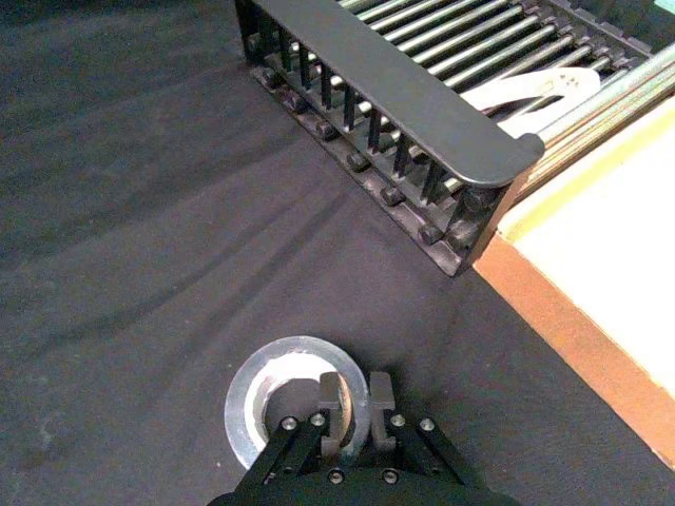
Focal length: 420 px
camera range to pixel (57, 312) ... 21 cm.
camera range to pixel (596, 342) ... 18 cm.
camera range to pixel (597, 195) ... 25 cm.
